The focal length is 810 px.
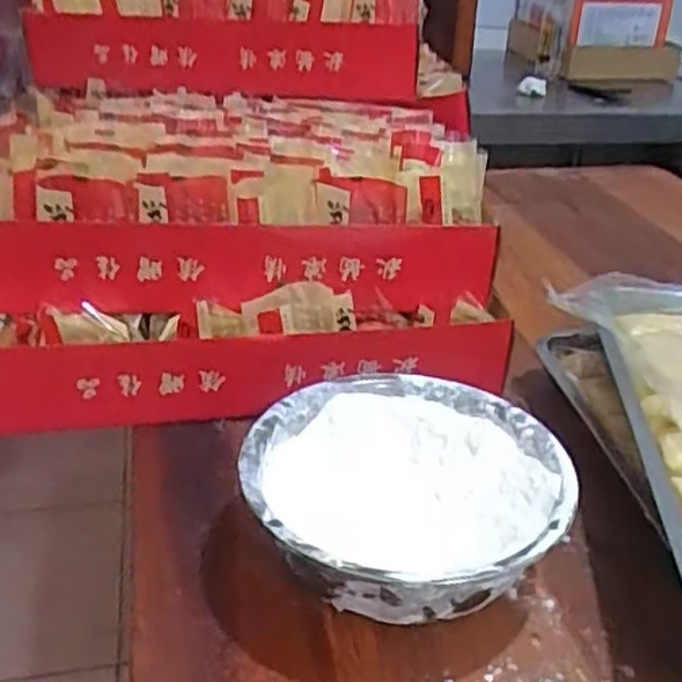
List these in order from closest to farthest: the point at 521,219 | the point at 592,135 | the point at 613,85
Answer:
the point at 521,219 < the point at 592,135 < the point at 613,85

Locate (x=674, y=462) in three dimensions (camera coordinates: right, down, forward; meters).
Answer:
(0.240, 0.087, 0.569)

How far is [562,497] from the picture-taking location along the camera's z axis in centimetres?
53.0

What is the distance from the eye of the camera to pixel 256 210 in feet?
2.293

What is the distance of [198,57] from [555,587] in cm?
73.8

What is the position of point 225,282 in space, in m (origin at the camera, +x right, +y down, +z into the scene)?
(-0.102, -0.052, 0.716)

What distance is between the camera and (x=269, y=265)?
2.379 feet

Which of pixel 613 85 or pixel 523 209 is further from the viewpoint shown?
pixel 613 85

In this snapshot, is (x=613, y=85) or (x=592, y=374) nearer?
(x=592, y=374)

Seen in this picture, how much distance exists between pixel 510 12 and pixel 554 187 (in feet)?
3.692

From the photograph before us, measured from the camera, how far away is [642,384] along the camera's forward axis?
65.9cm

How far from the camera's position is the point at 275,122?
901mm

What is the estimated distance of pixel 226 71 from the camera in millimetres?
985

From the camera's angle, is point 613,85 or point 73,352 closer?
point 73,352

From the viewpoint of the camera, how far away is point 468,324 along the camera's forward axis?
73.3 cm

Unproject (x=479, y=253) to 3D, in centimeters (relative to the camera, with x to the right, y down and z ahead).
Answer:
(12.7, -8.0, 73.7)

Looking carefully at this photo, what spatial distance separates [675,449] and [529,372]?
0.260 meters

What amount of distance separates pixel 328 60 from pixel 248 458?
605 mm

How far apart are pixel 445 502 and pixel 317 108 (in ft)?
1.771

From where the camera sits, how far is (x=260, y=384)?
71.6 cm

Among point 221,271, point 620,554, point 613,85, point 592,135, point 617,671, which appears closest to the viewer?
point 617,671

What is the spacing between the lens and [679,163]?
1.746 m

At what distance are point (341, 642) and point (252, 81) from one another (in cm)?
70.3
